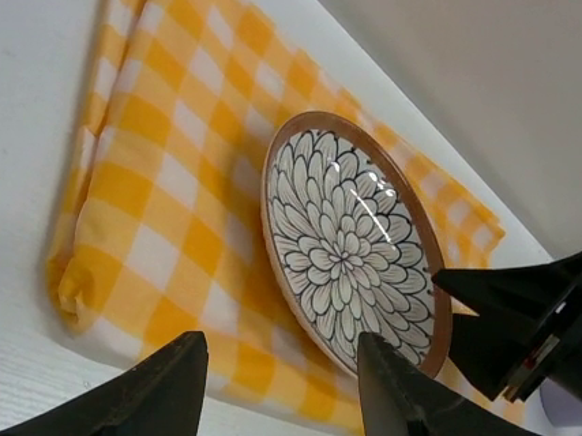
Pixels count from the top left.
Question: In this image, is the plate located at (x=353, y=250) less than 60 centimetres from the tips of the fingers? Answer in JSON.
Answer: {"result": true}

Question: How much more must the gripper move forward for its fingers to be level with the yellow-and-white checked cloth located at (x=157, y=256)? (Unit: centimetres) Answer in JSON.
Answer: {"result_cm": 9.1}

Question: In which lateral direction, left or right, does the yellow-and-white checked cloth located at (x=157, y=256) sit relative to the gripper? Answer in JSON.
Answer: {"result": "left"}

